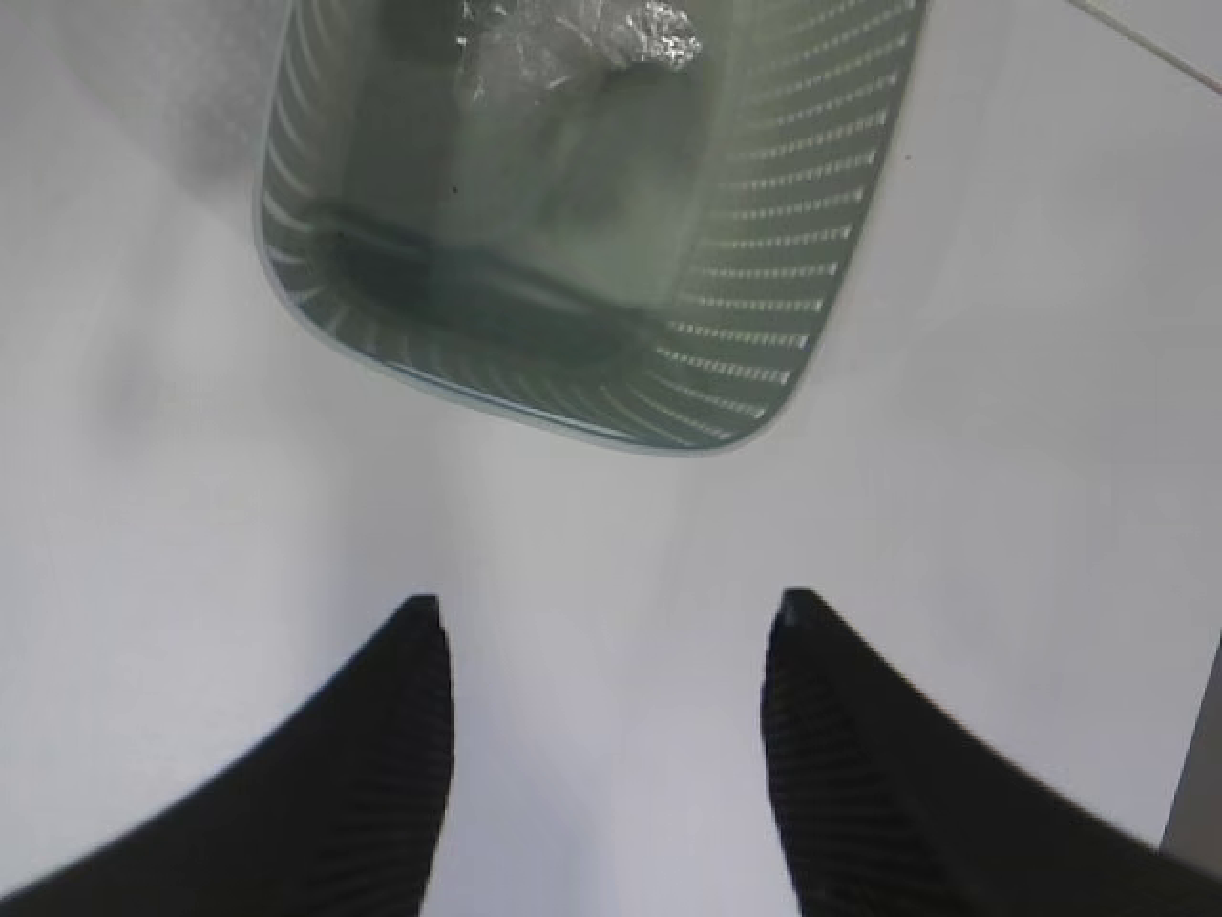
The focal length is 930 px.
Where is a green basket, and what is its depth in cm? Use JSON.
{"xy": [802, 230], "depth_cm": 28.7}
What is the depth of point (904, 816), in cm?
7.3
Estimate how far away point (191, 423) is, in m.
0.294
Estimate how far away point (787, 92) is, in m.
0.318
